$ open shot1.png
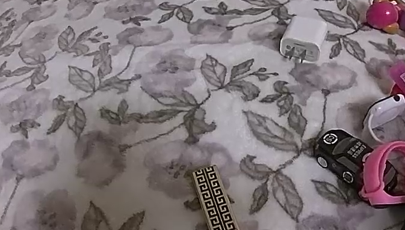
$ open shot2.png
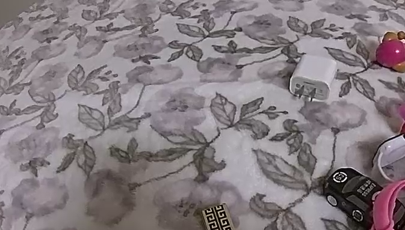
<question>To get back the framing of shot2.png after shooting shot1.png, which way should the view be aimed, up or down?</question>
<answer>Up</answer>
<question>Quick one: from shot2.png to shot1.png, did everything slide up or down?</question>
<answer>Up</answer>
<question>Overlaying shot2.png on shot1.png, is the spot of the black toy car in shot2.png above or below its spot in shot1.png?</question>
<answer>Below</answer>
